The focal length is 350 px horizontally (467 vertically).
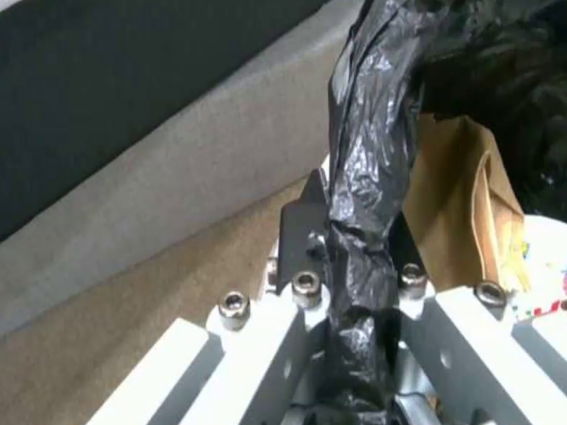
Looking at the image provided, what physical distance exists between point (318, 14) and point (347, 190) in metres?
0.323

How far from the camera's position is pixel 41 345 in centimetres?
36.4

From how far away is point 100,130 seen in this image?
0.278m

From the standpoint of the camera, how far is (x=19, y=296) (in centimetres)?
33.6

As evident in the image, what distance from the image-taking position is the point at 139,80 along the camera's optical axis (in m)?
0.281

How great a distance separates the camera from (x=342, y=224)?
0.103 m

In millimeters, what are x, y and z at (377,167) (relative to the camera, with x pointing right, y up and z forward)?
(28, 10, 105)

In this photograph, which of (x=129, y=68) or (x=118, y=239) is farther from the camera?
(x=118, y=239)

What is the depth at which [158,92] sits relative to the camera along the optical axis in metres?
0.297

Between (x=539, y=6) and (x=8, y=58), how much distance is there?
0.277 metres

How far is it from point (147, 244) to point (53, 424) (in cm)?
14.9

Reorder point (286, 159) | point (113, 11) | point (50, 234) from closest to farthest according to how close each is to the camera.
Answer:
point (113, 11)
point (50, 234)
point (286, 159)

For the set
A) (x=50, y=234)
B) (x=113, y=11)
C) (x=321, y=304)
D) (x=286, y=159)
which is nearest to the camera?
(x=321, y=304)

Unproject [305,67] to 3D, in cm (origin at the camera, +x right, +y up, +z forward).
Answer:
(2.4, 11.7, 37.6)

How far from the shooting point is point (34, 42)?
22.0cm

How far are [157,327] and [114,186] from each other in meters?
0.121

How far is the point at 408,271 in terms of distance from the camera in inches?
4.09

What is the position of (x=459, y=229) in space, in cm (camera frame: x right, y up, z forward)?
(8.4, -0.6, 16.7)

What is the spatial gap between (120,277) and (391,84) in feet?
1.195

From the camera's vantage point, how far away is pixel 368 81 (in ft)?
0.355

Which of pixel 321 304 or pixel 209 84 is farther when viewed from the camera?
pixel 209 84

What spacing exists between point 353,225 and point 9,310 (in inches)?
14.85

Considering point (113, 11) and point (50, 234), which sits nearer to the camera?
point (113, 11)
